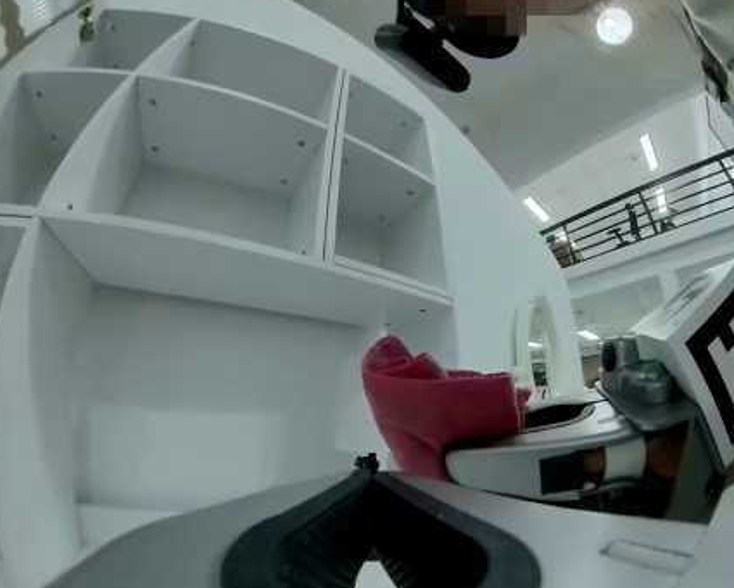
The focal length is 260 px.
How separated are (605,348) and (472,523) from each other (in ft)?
0.48

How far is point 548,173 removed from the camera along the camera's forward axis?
4519 mm

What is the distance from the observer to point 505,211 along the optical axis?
1.54 m

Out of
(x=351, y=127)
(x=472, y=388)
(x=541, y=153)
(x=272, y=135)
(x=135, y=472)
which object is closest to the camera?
(x=472, y=388)

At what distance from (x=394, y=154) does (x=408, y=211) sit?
283 millimetres

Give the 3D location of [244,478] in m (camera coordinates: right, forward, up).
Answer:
(-0.258, 0.420, -0.369)

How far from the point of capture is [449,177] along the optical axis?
48.75 inches

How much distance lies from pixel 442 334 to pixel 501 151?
5478mm

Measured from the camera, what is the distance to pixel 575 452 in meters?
0.08

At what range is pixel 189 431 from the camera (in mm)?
405

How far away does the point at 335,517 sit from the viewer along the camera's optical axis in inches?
2.50

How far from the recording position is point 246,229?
598 mm

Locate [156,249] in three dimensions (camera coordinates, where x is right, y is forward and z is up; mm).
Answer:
(-297, 318, 75)

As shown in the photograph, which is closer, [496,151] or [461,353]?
[461,353]

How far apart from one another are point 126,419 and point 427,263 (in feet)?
2.35

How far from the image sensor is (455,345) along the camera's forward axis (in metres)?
0.50

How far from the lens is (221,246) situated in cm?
32.6

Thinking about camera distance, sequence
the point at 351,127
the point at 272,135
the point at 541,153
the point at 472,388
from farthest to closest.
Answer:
1. the point at 541,153
2. the point at 351,127
3. the point at 272,135
4. the point at 472,388

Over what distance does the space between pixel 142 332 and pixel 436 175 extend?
2.511ft

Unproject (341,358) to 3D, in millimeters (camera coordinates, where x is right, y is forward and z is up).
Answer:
(-65, 631, -160)

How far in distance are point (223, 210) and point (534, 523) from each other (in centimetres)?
71.3

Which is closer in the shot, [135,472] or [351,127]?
[135,472]
